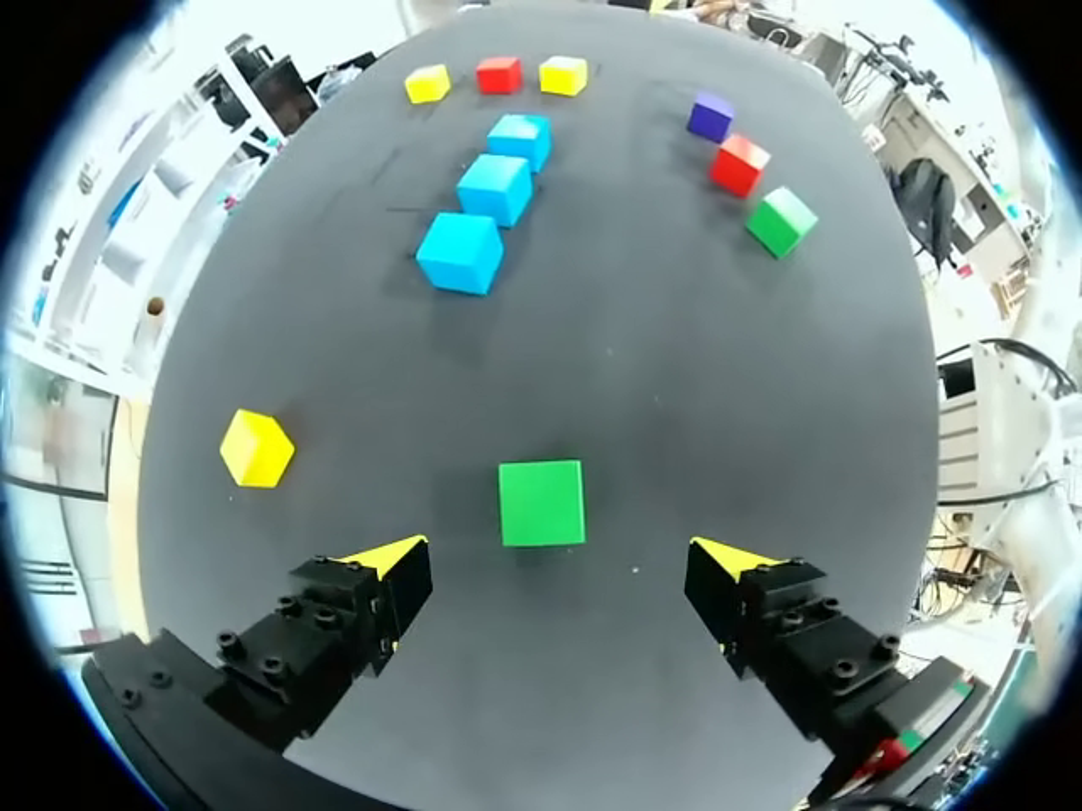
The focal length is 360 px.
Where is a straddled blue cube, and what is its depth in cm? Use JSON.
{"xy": [460, 254], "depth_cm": 14.5}
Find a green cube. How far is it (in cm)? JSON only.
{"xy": [543, 514], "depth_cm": 12.2}
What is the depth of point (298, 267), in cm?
18.5
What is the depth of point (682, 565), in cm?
14.4
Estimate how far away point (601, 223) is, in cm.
18.0
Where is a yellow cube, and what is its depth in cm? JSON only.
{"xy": [257, 448], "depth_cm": 13.2}
